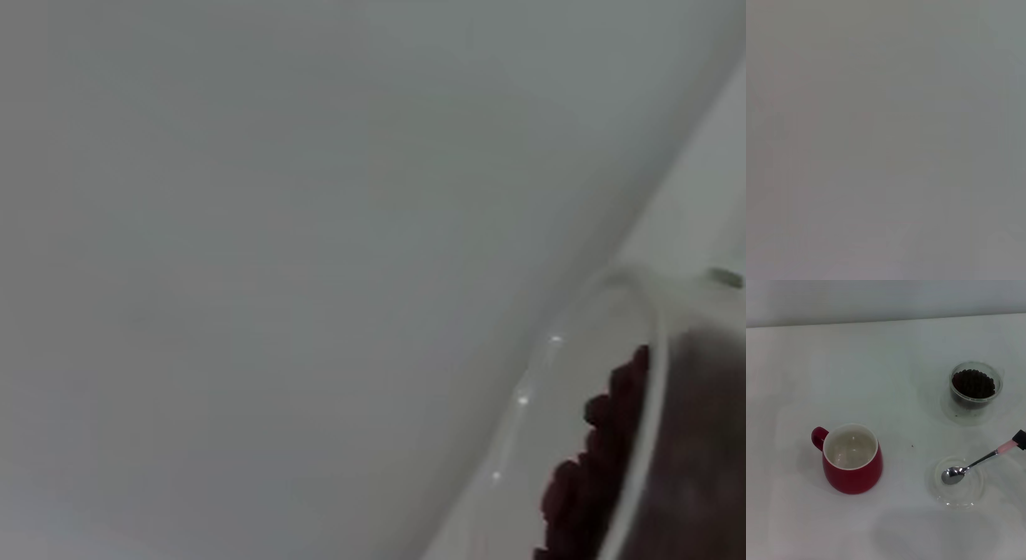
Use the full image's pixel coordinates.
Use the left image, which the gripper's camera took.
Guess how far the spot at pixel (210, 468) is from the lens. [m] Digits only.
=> 0.625
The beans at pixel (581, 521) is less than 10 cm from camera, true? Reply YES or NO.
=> NO
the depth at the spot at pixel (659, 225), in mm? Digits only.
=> 504
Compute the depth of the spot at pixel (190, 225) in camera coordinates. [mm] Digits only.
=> 560
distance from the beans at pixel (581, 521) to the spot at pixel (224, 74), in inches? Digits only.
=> 10.7
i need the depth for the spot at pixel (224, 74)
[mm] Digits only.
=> 525
